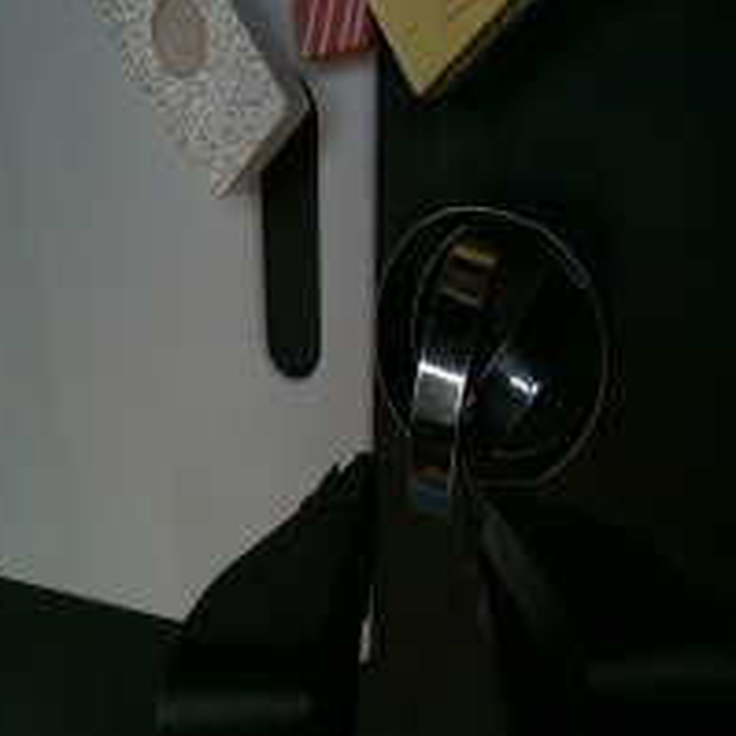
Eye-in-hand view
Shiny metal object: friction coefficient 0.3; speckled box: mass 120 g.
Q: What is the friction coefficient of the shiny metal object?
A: It is 0.3.
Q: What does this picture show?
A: A dim view past two dark gripper fingers shows a shiny round metal object on a dark surface, beside a white board with a slot and parts of a speckled box, a red striped item and a yellow item.
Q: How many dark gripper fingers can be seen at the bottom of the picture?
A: There are two dark gripper fingers.
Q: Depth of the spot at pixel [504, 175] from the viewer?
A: 18.2cm
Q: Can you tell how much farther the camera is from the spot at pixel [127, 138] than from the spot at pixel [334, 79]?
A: 3.0cm
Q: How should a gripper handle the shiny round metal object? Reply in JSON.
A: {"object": "shiny round metal object", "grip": "close gently on the curved metal band", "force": "light to moderate", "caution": "the smooth surface may slip and thin edges may bend"}
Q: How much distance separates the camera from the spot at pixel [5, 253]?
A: 25.3cm
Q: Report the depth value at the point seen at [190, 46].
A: 18.0cm
